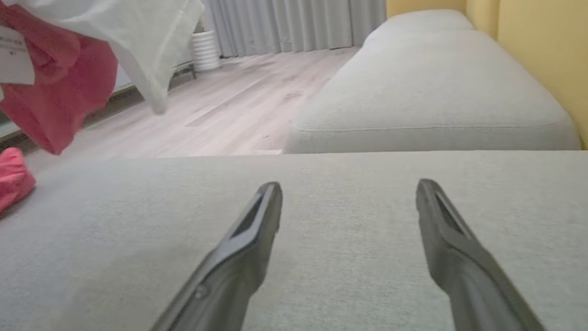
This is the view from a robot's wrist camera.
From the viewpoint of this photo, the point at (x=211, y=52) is 3.577 metres away.
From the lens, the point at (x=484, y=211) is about 0.275 metres away.
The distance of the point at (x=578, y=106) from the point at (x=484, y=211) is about 0.483 metres.
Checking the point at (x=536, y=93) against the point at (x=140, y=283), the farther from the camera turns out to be the point at (x=536, y=93).
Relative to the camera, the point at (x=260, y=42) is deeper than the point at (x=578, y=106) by 3.506 metres.
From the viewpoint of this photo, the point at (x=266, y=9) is 3.853 metres away.
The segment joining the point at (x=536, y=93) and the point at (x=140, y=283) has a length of 0.725 metres.
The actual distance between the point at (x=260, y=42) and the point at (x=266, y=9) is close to 0.378 metres.
